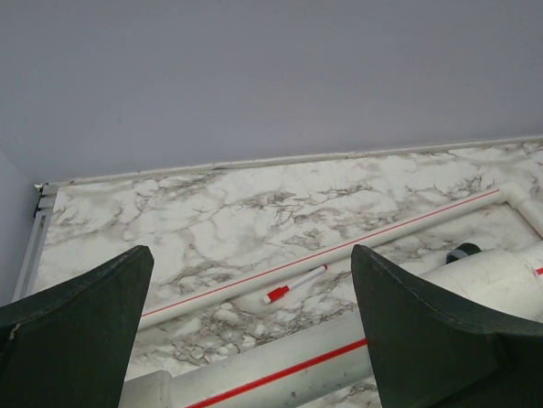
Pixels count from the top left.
Range to the surface at (315, 255), in centimeters?
Approximately 56.6 centimeters.
Straight-line distance, the surface at (133, 368) to the surface at (315, 255), in centimeters?
Looks like 30.7 centimeters.
Is the gap between the camera and the surface at (133, 368) smaller than 100 centimeters?
Yep.
Kindly provide the distance between the surface at (471, 153) and the surface at (221, 159). In centimeters, please.
Roughly 49.0 centimeters.
distance camera the surface at (471, 153)
In centimeters, please.
The camera is 70.6 centimeters from the surface at (471, 153).
Is the separation between the surface at (210, 211) and the camera under 28 centimeters?
Nope.
how far away is the surface at (450, 405) from the camera in this shot
In centimeters, please.
I'd estimate 7.2 centimeters.
Checking: how far is the surface at (210, 191) from my camera right now, in centimeters?
That's 65.3 centimeters.
